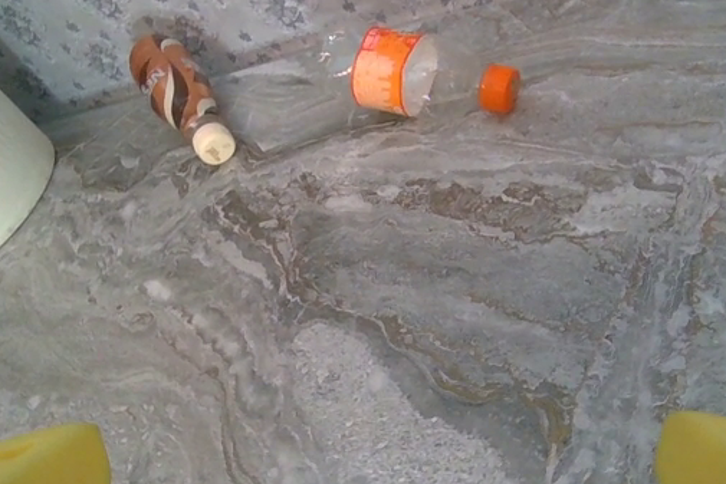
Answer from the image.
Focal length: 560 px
Prompt: Does moving the orange cap at (499, 88) to the image centre require increasing its x-coordinate?
A. yes B. no
Response: B.

Prompt: Which way in the image would the orange cap at (499, 88) need to slide to cover the white cap at (212, 140), left or right?
A. left B. right
Response: A.

Prompt: Suppose I mirror this picture across its vertical axis. Would the white cap at (212, 140) then appear on the left or right?
A. left B. right
Response: B.

